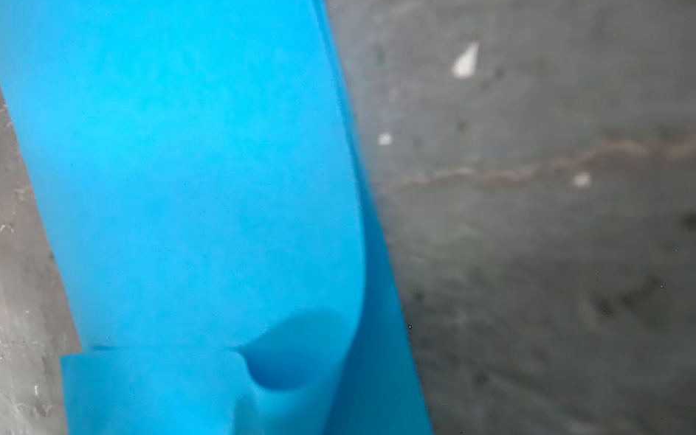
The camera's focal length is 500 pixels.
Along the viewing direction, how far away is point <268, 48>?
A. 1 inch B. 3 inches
B
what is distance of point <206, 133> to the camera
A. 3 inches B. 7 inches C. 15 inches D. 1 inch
A
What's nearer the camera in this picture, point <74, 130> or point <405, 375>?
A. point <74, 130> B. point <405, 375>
B
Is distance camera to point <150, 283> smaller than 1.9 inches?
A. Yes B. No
B
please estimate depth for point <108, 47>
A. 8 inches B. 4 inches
B
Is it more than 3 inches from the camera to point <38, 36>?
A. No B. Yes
B
